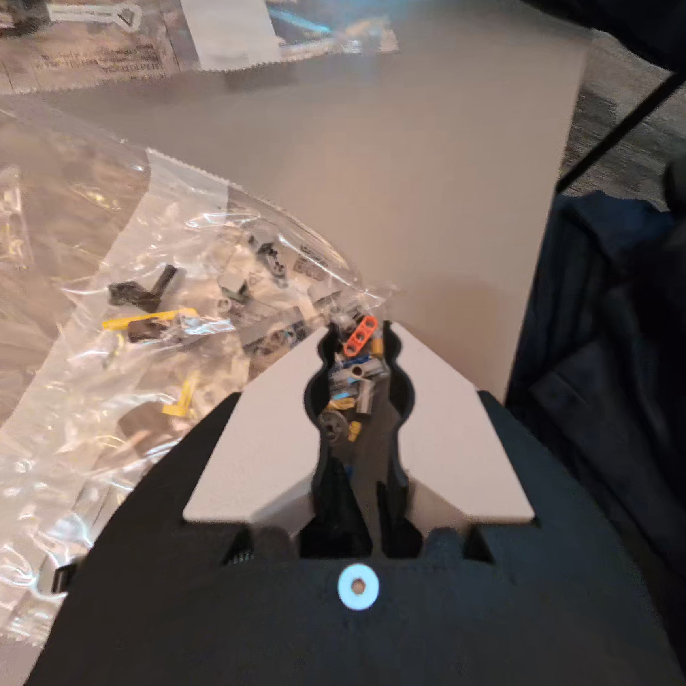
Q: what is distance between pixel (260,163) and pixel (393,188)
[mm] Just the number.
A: 73
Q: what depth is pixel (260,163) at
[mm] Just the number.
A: 184
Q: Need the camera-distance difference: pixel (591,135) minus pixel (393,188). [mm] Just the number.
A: 927
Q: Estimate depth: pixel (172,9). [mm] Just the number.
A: 182
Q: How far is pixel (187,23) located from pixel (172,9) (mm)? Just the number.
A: 9
